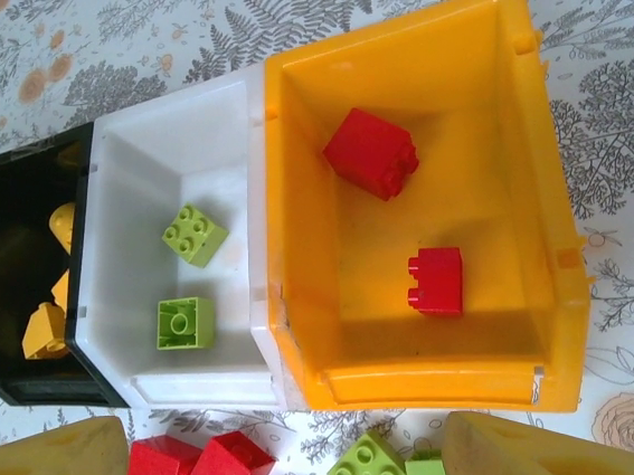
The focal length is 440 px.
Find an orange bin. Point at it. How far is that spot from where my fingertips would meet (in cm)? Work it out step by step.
Where the fingertips would meet: pixel (285, 434), depth ≈ 9.3 cm
Orange bin: pixel (451, 72), depth ≈ 22.5 cm
Forward = object depth − fingertip depth = 22.5 − 9.3 = 13.2 cm
Right of the fingertips ≈ 8.8 cm
Down from the fingertips ≈ -13.8 cm
Distance = √(forward² + right² + down²) = √(13.2² + 8.8² + (-13.8)²) = 21.0 cm
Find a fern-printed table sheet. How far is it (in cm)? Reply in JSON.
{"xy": [16, 72], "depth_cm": 47.1}
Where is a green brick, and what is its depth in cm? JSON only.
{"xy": [369, 474], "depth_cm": 22.1}
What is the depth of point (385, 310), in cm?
24.9
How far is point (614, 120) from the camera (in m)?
0.22
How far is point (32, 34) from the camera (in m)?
0.47
